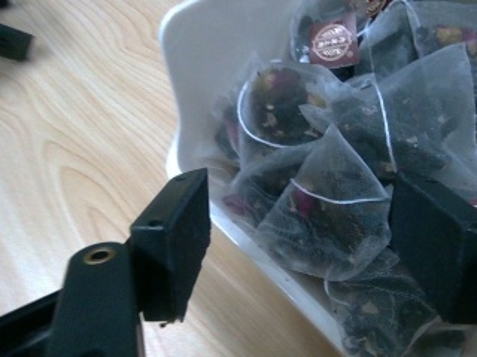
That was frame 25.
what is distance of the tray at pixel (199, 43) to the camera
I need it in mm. 123 mm
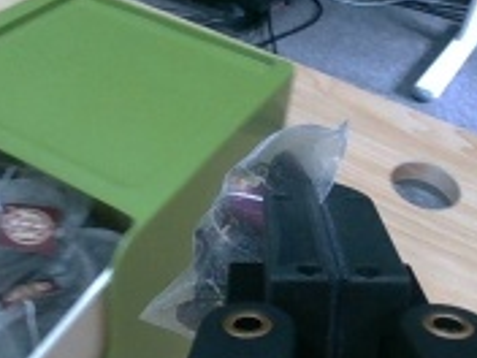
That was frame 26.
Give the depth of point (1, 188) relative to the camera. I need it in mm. 220 mm
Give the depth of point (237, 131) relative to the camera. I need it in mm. 236 mm
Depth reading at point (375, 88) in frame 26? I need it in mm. 1604 mm
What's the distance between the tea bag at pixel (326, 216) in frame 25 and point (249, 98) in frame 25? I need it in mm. 52 mm
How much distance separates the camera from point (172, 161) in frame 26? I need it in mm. 217 mm
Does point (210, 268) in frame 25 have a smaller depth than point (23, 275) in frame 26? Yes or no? Yes
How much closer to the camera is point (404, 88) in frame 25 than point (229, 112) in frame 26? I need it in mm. 145 mm
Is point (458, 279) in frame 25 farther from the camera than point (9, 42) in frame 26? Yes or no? No
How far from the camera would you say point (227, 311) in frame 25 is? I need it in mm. 164 mm
